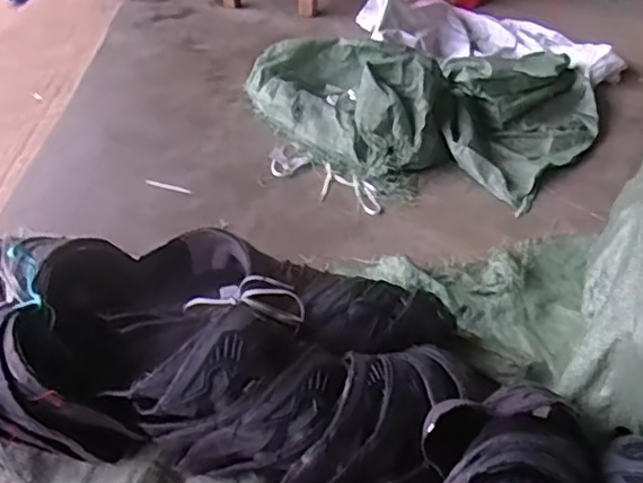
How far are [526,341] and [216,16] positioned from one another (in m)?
1.513

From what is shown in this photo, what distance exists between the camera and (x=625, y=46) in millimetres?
2033

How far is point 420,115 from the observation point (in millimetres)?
1355

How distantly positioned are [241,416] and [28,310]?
338 mm

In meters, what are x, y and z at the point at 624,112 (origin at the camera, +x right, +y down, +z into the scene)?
(0.716, -0.305, 1.563)

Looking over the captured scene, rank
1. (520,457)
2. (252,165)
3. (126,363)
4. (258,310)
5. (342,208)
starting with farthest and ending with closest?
(252,165), (342,208), (126,363), (258,310), (520,457)

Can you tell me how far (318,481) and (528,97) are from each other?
1078mm

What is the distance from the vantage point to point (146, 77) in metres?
1.776

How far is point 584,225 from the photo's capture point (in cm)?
125.0

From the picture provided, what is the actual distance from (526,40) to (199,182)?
1.079 m

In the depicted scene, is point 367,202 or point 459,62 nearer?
point 367,202

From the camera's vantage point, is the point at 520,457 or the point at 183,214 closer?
the point at 520,457

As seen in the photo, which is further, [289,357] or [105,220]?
[105,220]

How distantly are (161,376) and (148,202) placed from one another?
69.2cm

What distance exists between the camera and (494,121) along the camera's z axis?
1.477m

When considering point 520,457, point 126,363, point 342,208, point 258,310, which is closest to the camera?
point 520,457

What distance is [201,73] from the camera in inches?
69.21

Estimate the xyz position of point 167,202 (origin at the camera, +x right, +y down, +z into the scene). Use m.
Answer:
(-0.317, -0.080, 1.360)

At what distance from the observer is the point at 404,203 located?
134.8 cm

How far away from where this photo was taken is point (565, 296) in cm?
109.4

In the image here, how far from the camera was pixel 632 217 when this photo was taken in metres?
0.866

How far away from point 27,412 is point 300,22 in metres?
1.651

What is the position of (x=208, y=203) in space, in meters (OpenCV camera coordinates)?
(-0.231, -0.077, 1.345)
